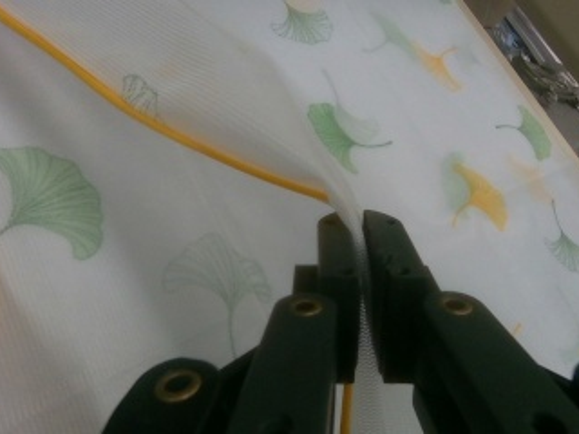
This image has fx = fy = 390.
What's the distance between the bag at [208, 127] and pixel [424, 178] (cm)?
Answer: about 14.4 cm
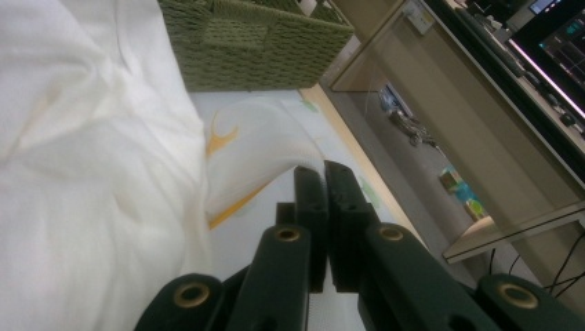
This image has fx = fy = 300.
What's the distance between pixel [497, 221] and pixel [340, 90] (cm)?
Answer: about 116.0 cm
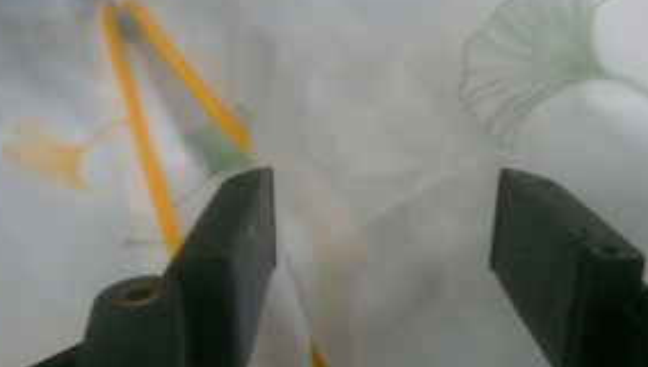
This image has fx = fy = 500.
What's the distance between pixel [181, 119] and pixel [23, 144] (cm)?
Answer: about 6.7 cm
